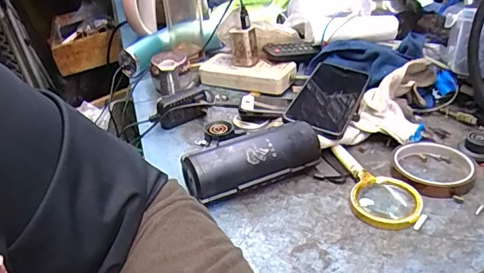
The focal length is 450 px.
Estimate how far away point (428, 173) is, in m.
0.49
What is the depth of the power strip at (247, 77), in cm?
71.9
